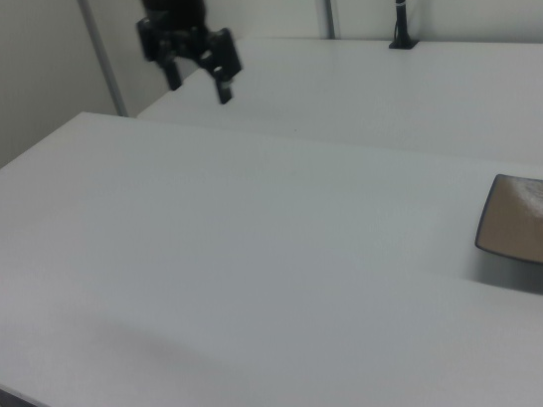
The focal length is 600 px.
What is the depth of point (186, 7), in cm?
71.6
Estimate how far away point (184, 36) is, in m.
0.755
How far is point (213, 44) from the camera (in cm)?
73.0
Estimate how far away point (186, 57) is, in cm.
78.0
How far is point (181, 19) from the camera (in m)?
0.720
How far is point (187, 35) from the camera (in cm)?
75.0
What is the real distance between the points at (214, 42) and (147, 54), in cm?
13.7
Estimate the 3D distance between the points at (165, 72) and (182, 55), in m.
0.056
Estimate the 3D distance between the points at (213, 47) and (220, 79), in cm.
4.8
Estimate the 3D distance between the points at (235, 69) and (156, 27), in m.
0.108
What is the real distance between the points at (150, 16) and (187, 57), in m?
0.075
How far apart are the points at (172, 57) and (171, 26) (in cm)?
10.7
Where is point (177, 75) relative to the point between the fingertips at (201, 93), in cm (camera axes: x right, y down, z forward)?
-3.5, -2.7, 1.5
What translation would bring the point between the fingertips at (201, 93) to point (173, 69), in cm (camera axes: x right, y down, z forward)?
-3.9, -3.4, 0.5
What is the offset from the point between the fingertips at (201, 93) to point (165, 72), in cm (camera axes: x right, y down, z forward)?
-4.9, -2.8, -0.4
